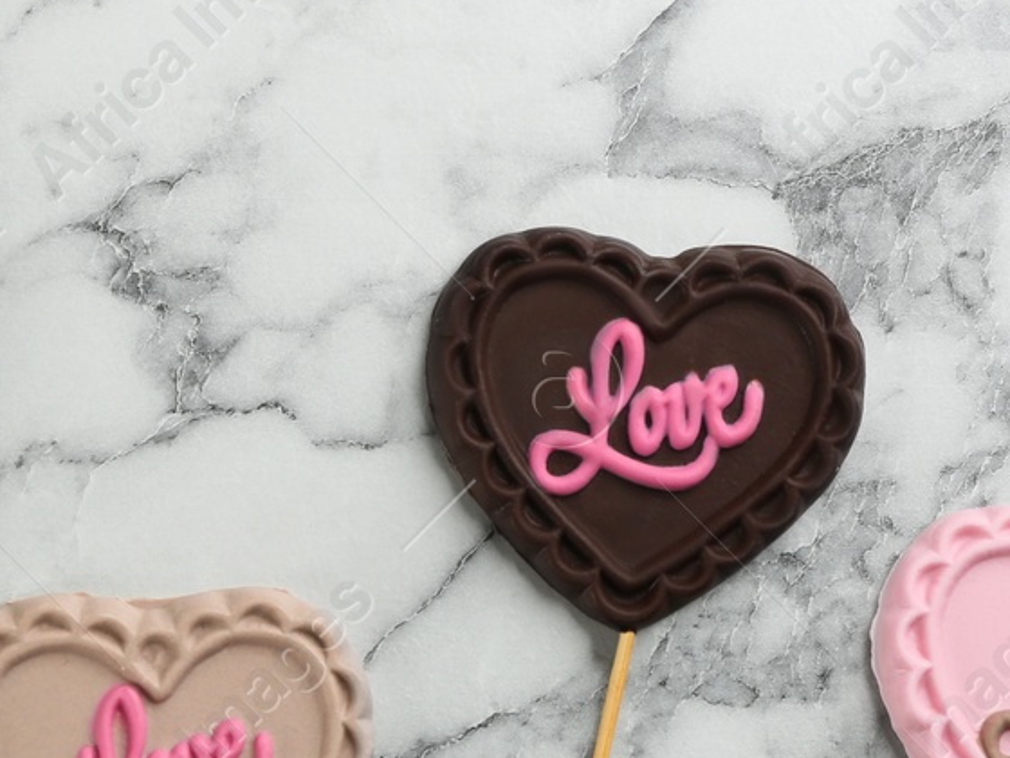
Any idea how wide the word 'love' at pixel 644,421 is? 1.5 inches
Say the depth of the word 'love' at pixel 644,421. 16.8 inches
